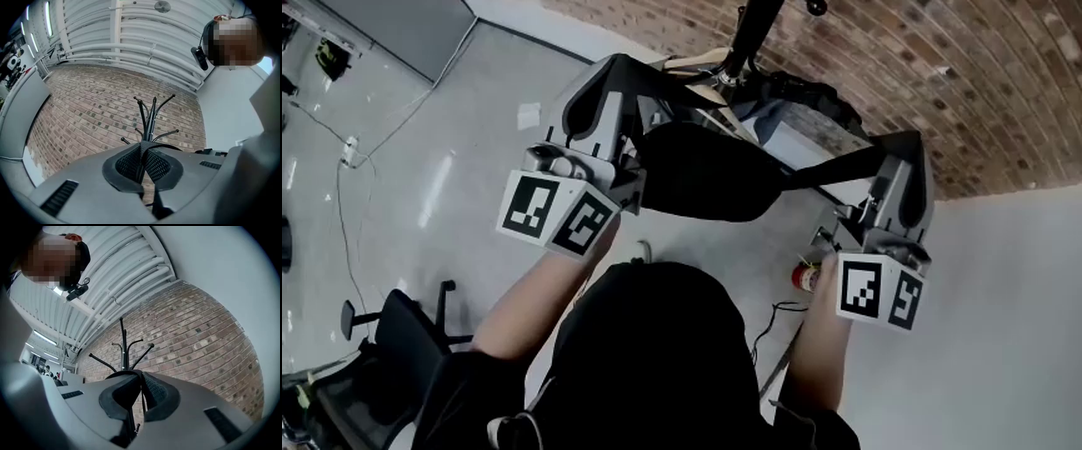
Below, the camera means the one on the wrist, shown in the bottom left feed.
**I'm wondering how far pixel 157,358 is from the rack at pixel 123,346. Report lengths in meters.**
Estimated: 0.300 m.

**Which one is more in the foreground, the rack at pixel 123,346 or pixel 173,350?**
the rack at pixel 123,346

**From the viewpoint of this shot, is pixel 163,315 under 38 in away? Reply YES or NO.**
YES.

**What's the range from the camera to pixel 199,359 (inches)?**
That's 14.3 in.

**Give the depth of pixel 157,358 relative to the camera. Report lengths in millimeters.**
Close to 541 mm.

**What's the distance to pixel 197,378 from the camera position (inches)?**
Somewhere near 12.5 in.

